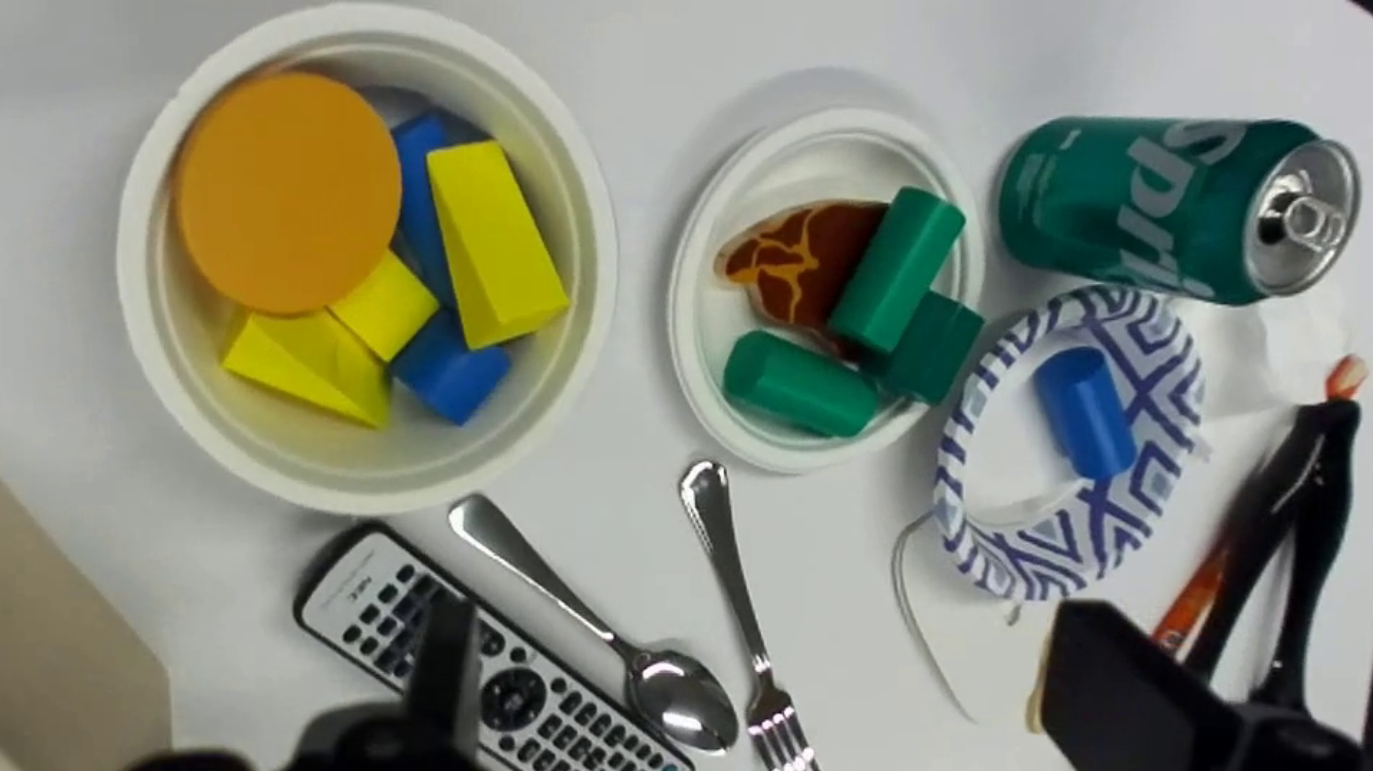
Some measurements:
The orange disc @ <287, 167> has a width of 2.7 inches.
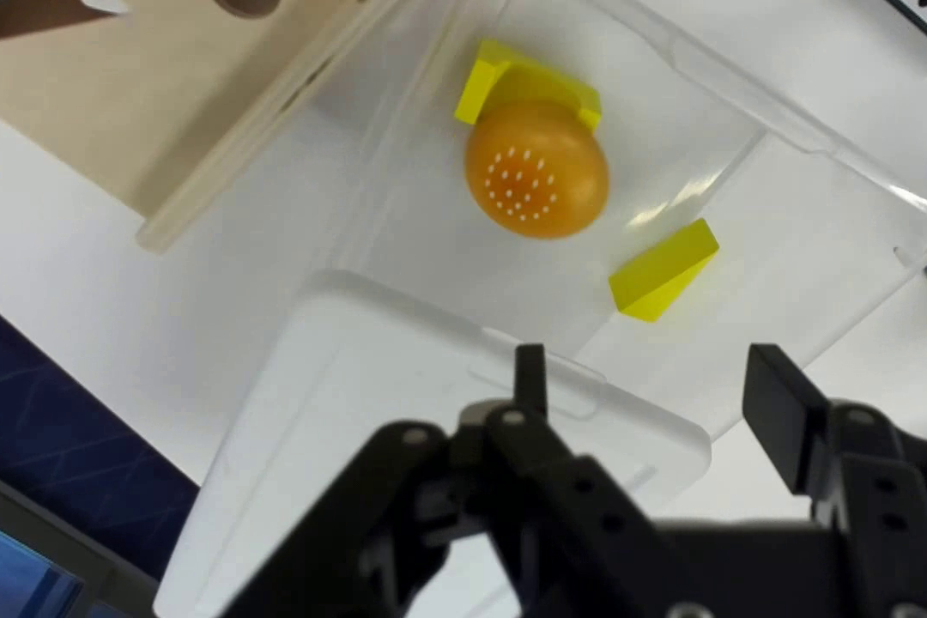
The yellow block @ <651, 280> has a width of 1.2 inches.
